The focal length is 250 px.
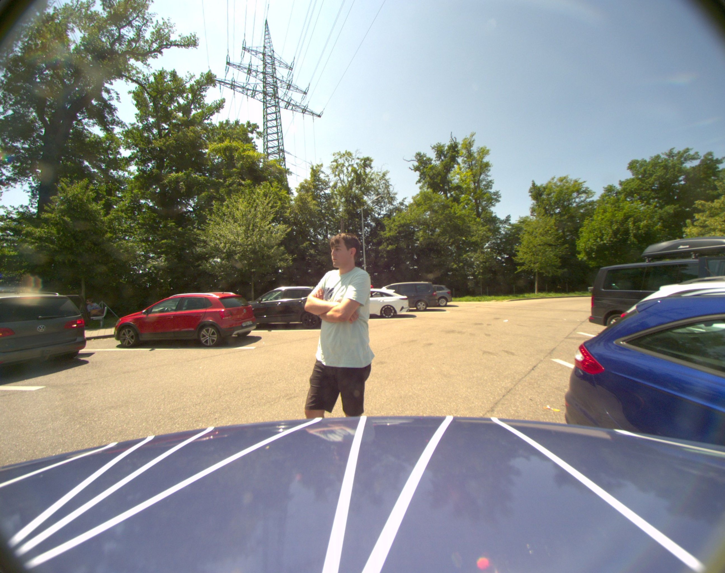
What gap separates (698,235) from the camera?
1513 cm

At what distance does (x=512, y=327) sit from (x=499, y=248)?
95.2 feet

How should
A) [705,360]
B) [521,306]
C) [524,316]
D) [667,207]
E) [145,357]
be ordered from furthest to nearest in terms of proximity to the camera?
1. [667,207]
2. [521,306]
3. [524,316]
4. [145,357]
5. [705,360]

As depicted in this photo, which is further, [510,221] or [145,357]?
[510,221]

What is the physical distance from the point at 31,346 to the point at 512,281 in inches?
1558

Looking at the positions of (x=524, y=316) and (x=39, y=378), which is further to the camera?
(x=524, y=316)

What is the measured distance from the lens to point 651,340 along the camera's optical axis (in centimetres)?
152

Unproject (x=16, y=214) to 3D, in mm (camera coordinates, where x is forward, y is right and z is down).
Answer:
(18176, -24815, -5316)

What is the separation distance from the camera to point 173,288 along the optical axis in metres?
21.0

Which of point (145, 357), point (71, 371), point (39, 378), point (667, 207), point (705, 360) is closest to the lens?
point (705, 360)

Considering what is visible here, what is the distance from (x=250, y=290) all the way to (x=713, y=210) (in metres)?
30.4

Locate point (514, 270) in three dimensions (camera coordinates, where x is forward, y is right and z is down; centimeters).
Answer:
(3402, 2009, -247)

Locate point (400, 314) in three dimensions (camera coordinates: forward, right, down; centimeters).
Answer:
(1191, 172, 120)

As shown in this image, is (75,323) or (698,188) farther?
(698,188)

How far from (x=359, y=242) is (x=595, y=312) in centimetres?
2463

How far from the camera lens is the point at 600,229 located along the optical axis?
82.4ft

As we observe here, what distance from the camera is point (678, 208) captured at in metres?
44.0

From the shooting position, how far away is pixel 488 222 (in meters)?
34.0

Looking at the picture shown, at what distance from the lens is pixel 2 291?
1546cm

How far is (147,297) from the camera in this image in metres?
19.3

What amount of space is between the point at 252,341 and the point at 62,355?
12.9 feet

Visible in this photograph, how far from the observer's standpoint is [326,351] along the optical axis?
1785 millimetres

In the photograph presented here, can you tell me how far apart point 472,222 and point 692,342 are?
31577 mm
